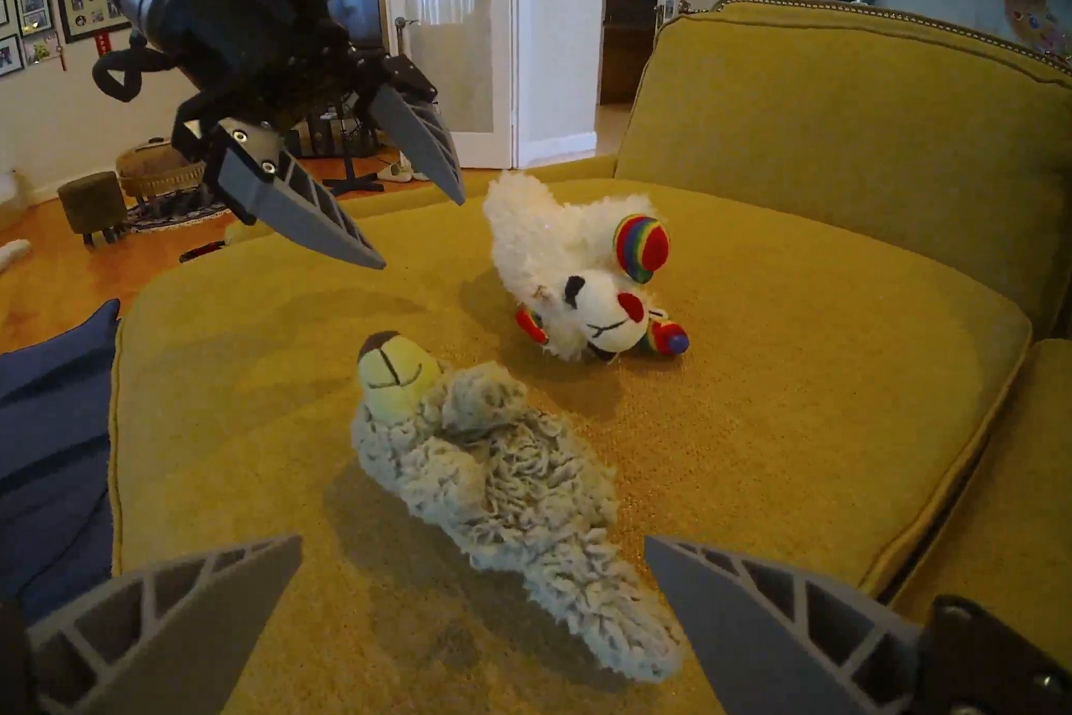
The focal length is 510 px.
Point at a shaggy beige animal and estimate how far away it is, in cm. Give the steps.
Location: (486, 477)
Edges: (359, 356), (669, 620)
Apparent size = sqrt((669 - 359)^2 + (620 - 356)^2) = 407 px
Physical size ≈ 13.4 cm
Depth = focal length * physical size / apparent size = 510 * 13.4 / 407 = 16.8 cm
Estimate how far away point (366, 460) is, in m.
0.18
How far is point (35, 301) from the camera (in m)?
2.08
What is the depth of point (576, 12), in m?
2.94
